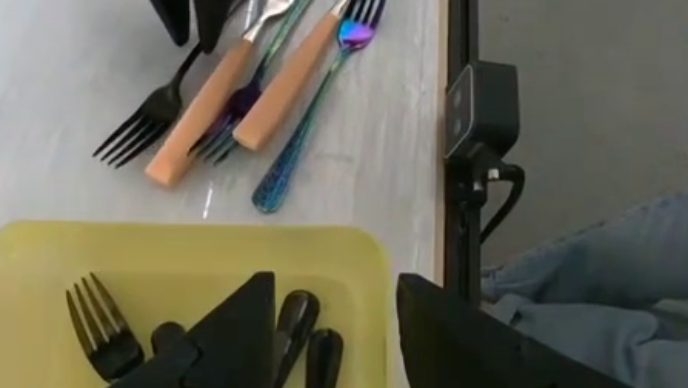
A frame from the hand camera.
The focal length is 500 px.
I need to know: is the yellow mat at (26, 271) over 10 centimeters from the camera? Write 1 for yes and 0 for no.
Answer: 1
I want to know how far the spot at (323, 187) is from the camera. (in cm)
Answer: Roughly 30.1 centimeters.
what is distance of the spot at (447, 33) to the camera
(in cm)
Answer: The camera is 34.6 centimeters from the spot at (447, 33).
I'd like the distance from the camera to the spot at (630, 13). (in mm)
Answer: About 1445 millimeters.
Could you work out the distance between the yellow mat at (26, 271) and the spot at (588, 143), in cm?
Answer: They're about 130.8 centimeters apart.
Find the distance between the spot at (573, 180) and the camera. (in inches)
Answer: It's 49.2 inches away.
